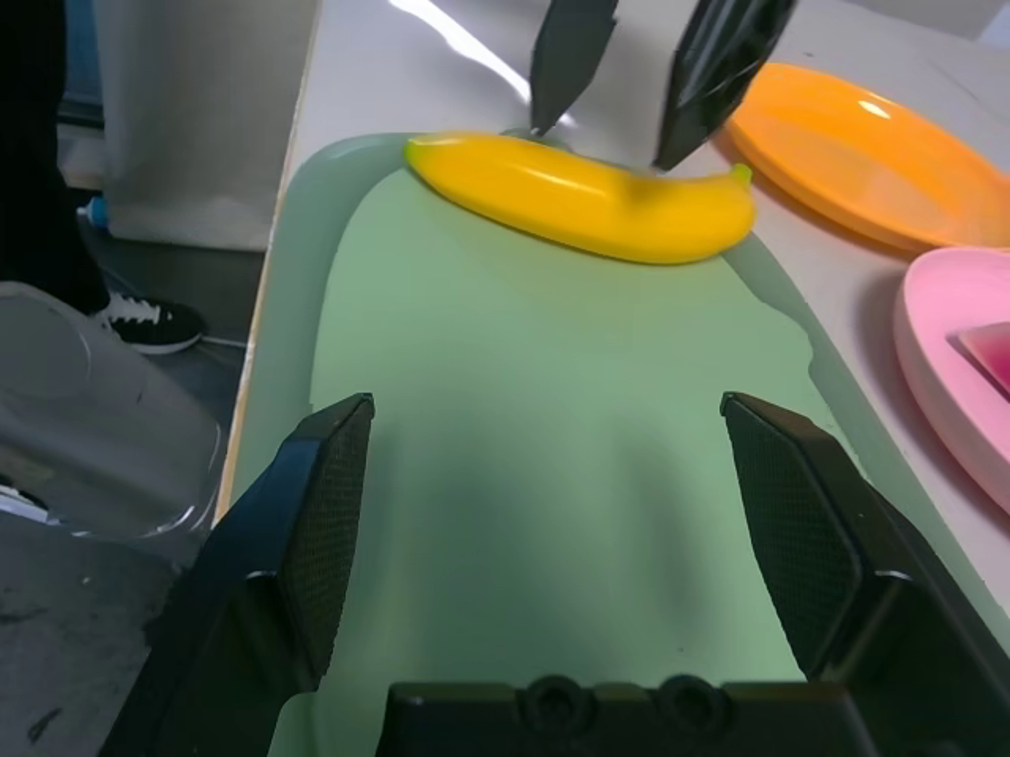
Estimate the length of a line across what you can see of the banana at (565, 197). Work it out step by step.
True size ≈ 13.7 cm
Edge pixels: (426, 180), (751, 221)
Size in the image = sqrt((751 - 426)^2 + (221 - 180)^2) = 328 px
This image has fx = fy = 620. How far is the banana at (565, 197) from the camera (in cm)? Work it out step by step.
Depth = focal length * true size / size in the image = 620 * 13.7 / 328 = 25.9 cm
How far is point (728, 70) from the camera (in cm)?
19.3
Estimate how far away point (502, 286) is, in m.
0.235
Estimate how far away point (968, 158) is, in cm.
37.7
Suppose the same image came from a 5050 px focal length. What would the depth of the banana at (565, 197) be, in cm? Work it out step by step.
Depth = focal length * true size / size in the image = 5050 * 13.7 / 328 = 210.9 cm
